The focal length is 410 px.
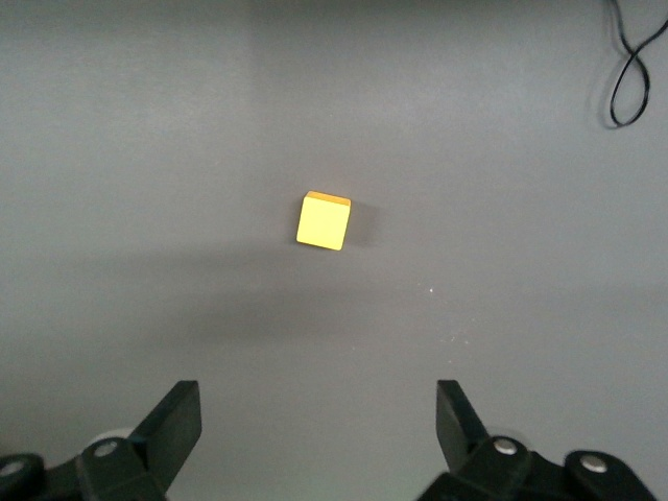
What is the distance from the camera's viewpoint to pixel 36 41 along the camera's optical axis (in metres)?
0.441

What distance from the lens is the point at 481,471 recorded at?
9.6cm

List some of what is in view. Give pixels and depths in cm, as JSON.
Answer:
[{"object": "block", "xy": [324, 220], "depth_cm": 43.2}]

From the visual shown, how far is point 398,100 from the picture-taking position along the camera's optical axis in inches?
17.49

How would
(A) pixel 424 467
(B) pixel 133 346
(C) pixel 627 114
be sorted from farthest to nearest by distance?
1. (A) pixel 424 467
2. (B) pixel 133 346
3. (C) pixel 627 114

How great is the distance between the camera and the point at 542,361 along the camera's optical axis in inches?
20.61

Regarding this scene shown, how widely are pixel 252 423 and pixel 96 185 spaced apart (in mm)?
372

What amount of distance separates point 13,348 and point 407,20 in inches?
25.55

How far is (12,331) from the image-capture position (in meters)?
0.538

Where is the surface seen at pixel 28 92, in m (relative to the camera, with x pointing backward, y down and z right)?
(-0.455, -0.182, -0.350)

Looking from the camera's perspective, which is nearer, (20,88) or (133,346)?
(20,88)

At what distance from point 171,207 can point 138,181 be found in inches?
1.92

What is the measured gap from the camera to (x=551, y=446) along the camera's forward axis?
1.829 ft

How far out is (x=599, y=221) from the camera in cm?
47.2

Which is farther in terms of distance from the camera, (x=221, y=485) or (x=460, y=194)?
(x=221, y=485)

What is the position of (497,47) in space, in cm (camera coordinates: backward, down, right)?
(-42.7, -21.8, 17.1)

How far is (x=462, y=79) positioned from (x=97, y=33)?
15.80 inches

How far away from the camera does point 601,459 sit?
96 millimetres
